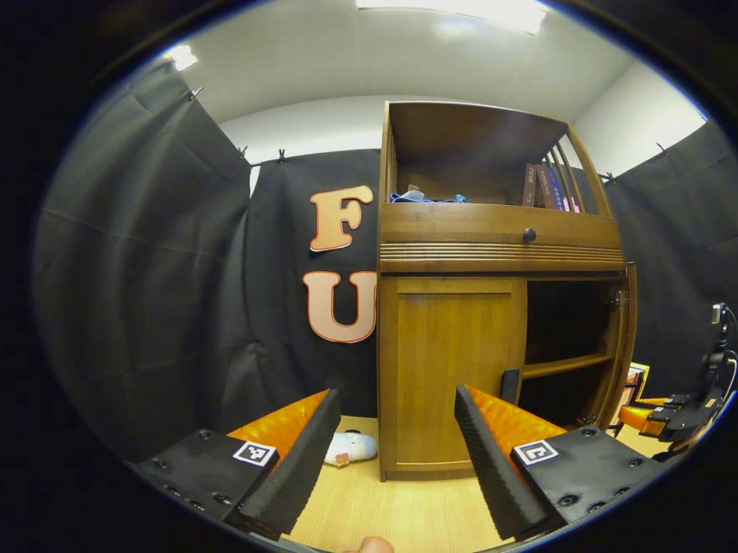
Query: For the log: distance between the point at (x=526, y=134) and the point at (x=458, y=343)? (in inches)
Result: The distance is about 31.3 inches.
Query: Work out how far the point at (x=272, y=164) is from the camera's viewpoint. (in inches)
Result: 44.3 inches from the camera.
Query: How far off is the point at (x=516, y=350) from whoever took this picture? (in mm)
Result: The point at (x=516, y=350) sits about 379 millimeters away.
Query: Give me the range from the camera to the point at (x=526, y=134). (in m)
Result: Estimated at 0.566 meters.
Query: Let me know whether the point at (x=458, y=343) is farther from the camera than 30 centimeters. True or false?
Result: True
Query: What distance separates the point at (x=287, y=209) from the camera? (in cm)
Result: Depth: 107.3 centimeters.
